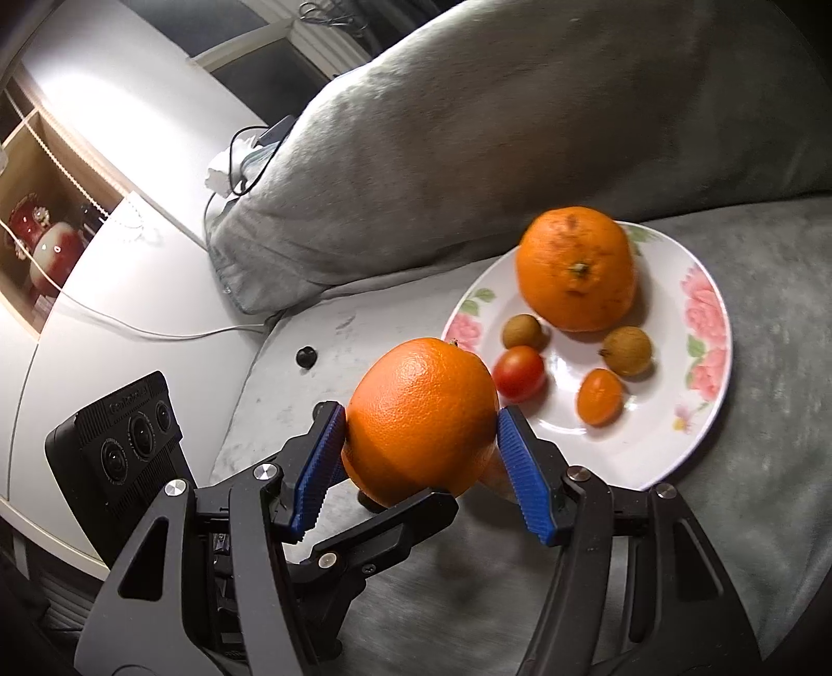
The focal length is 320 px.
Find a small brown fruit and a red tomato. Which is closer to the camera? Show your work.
Small brown fruit: at (628, 348), depth ≈ 13.5 cm
Red tomato: at (518, 374), depth ≈ 17.0 cm
Compare the depths: 13.5 < 17.0
Closer: small brown fruit
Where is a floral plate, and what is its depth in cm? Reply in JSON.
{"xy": [671, 407], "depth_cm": 11.3}
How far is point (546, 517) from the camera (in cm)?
6.1
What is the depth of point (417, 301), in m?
0.313
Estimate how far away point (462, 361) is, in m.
0.119
